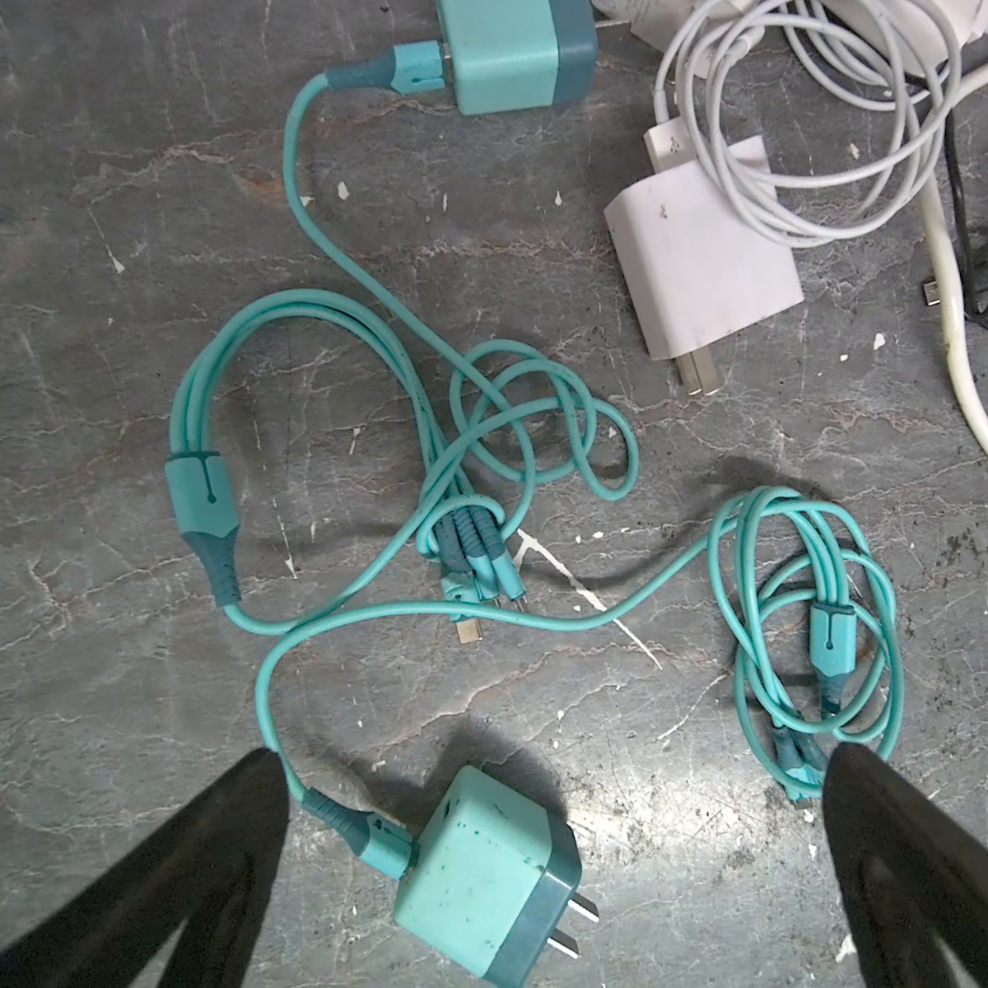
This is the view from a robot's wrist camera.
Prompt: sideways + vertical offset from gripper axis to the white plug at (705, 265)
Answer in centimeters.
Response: Right 4.6 cm; up 6.4 cm

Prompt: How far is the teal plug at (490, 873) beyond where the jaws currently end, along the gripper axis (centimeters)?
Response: 3.4 cm

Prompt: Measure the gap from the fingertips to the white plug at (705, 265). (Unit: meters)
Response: 0.142 m

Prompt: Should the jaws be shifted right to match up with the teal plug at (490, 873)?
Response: No

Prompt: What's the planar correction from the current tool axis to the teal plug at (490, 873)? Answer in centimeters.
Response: Left 2.0 cm; down 8.6 cm

